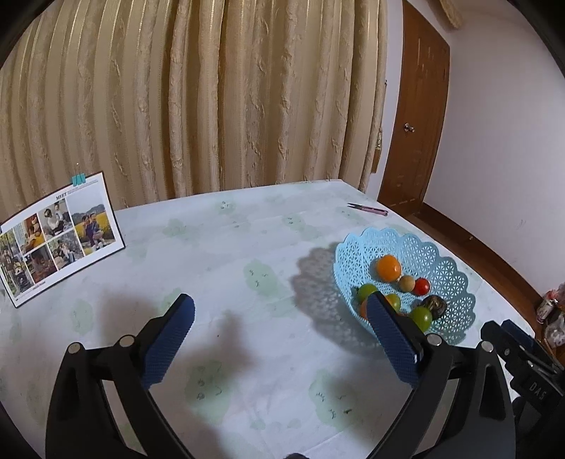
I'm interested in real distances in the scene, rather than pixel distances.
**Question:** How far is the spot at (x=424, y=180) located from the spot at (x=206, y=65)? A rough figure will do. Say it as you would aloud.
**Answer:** Two hundred thirty-three centimetres

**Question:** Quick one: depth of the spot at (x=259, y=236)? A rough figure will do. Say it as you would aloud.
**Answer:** Thirty-seven centimetres

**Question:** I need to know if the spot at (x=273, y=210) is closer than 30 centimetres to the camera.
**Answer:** No

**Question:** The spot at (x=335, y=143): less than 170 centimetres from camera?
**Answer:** Yes

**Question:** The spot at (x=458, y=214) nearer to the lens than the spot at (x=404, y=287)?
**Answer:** No

